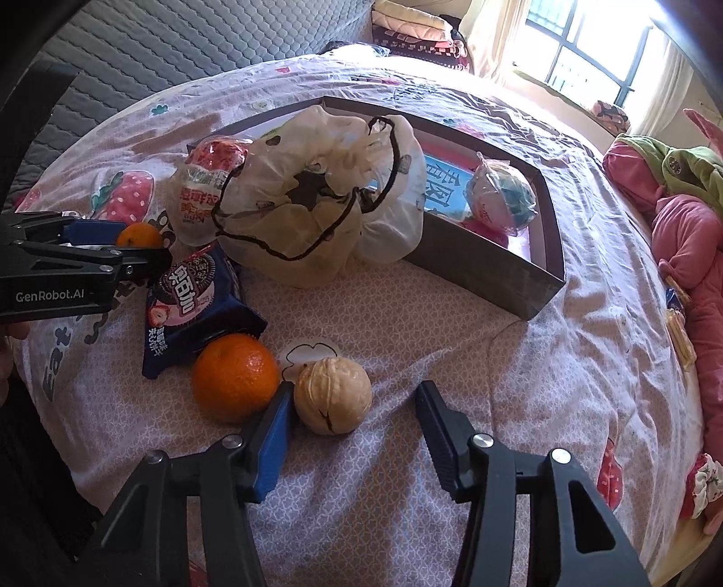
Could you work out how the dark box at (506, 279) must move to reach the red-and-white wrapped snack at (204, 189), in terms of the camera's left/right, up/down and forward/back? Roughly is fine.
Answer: Left 168 mm / up 47 mm / back 20 mm.
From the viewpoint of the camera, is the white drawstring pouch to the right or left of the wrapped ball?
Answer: Left.
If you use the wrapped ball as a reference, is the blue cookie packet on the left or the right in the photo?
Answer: Left.
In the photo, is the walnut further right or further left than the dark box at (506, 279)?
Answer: Left.
